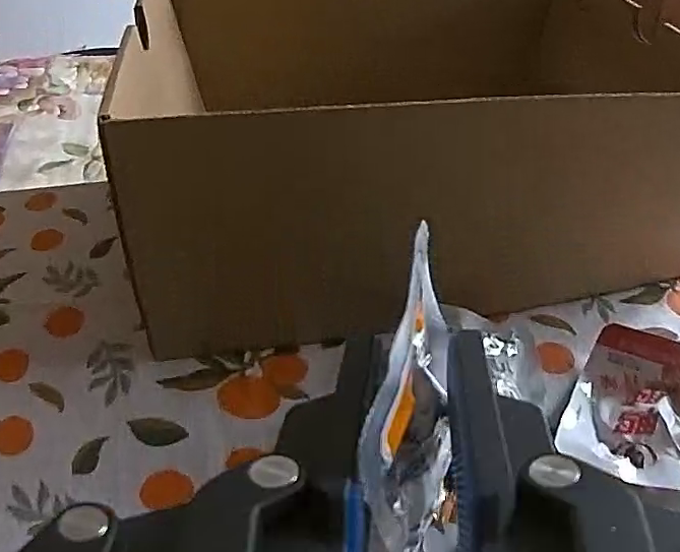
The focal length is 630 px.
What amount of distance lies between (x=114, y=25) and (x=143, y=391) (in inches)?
74.85

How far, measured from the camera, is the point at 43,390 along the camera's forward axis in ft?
0.858

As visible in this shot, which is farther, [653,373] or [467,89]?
[467,89]

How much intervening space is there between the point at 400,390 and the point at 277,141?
0.127 m

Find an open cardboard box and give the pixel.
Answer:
[424, 207]

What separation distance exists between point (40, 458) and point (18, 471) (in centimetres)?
1.1

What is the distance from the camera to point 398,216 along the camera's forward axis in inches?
9.71

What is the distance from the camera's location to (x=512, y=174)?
24.3cm

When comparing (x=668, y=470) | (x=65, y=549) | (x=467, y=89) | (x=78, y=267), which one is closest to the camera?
(x=65, y=549)

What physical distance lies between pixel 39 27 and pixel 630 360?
206.2cm

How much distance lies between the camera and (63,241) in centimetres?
34.1

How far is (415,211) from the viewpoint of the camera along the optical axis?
0.809 ft

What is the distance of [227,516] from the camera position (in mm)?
73

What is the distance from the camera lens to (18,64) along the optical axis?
1.095m

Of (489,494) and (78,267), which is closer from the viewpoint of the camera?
(489,494)

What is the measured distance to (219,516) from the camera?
0.073 meters

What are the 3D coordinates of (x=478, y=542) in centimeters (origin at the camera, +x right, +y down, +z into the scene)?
(1.7, 3.6, 7.6)

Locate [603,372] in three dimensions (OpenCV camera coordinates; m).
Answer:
(0.122, 0.048, 0.275)
